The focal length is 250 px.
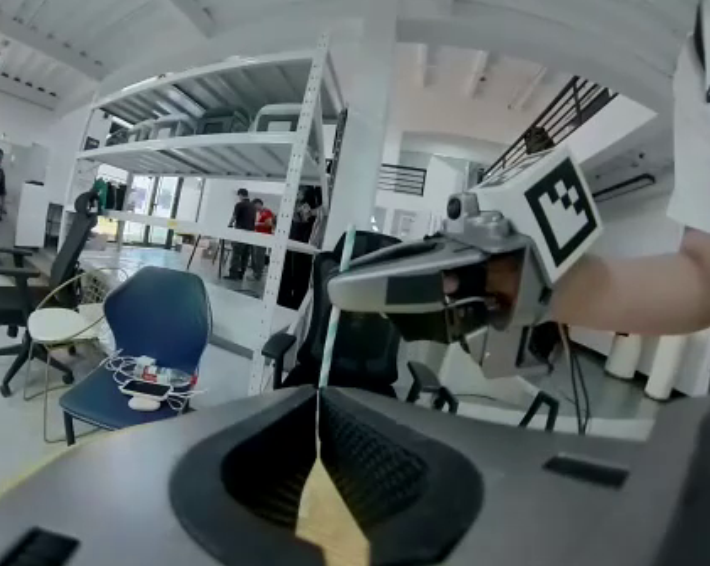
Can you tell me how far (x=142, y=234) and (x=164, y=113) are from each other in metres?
5.320

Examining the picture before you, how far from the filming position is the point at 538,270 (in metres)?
0.143

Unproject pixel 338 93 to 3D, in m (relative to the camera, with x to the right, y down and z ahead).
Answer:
(-0.066, -1.065, 1.214)

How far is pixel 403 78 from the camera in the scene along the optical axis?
240.46 inches

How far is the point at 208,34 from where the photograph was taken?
1424mm

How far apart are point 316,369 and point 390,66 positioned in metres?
1.794

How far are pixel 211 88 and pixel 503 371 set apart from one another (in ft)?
5.962

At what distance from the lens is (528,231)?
14.3cm

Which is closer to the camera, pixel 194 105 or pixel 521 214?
pixel 521 214

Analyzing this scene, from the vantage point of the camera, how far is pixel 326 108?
1312 millimetres

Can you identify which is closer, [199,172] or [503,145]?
[199,172]

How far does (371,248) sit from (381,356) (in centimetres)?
52.4

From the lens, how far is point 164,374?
0.747 m

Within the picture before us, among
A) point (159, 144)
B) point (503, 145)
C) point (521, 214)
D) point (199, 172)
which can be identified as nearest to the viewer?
point (521, 214)

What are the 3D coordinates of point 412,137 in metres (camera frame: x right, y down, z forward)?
(1.843, -4.370, 7.036)

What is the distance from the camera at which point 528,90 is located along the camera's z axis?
17.041 ft

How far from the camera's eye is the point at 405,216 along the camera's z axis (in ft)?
21.120

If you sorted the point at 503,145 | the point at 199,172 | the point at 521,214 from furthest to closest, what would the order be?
the point at 503,145, the point at 199,172, the point at 521,214

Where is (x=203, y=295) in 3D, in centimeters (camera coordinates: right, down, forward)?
(-59.9, 5.9, 90.4)

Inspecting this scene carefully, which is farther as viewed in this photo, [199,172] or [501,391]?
[199,172]

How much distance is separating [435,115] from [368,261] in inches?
330.53

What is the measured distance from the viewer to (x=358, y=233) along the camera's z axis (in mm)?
1237

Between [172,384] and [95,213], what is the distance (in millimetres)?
1172
